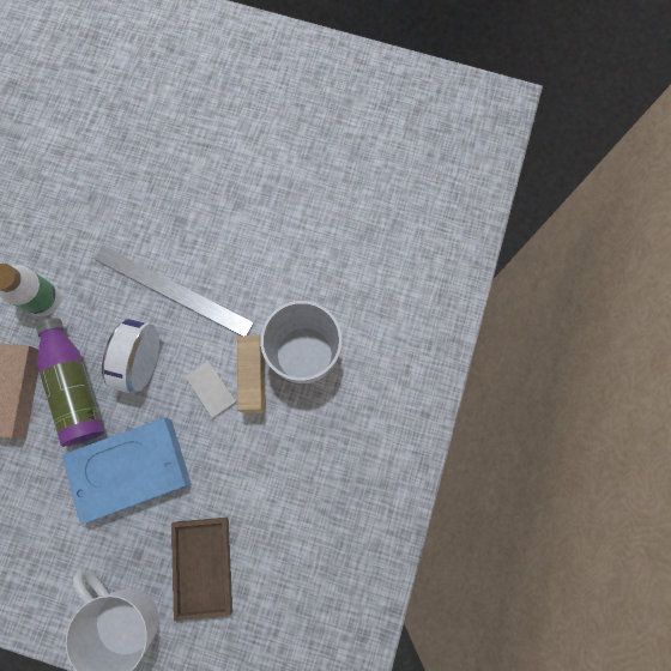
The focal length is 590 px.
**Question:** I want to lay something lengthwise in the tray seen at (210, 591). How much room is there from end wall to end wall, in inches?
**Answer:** 3.8

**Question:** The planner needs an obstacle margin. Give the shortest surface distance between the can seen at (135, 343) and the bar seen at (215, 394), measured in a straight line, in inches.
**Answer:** 1.6

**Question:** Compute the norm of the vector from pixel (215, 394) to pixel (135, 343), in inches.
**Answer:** 4.6

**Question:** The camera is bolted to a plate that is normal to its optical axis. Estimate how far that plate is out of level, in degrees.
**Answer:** 12

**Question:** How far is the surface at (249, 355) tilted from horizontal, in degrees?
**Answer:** 0

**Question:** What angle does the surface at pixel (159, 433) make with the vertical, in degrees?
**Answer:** 90

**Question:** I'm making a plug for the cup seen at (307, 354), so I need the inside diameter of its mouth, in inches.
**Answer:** 3.3

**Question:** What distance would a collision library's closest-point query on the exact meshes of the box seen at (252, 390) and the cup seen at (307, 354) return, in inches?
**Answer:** 0.3

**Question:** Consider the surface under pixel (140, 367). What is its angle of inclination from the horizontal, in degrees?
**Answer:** 90

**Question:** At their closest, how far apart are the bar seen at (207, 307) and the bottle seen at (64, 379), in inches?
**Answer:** 3.5

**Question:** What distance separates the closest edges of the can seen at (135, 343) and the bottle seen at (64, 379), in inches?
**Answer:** 1.1

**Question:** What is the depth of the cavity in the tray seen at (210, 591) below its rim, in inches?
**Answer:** 0.5

